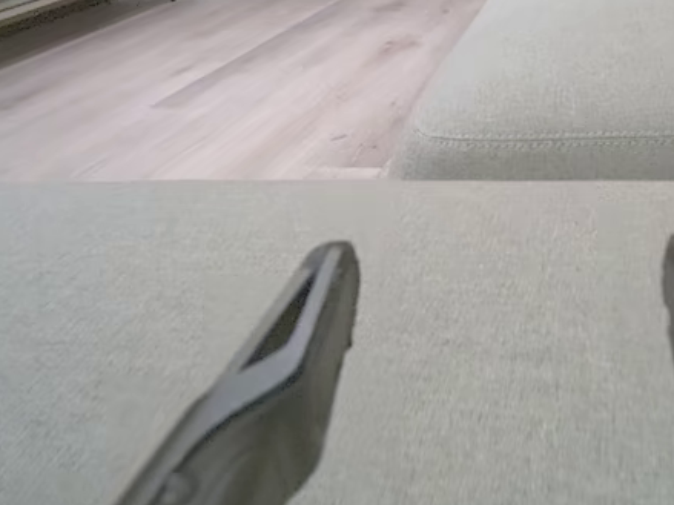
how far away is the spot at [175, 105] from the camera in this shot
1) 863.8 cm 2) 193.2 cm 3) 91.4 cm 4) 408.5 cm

2

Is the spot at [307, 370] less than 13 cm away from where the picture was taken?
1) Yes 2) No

1

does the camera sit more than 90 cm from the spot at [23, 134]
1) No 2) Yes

2

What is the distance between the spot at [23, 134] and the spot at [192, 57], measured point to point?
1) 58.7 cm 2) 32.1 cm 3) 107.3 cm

1

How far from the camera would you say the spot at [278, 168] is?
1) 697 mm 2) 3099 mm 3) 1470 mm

3

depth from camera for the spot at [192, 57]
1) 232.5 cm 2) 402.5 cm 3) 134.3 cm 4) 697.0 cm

1

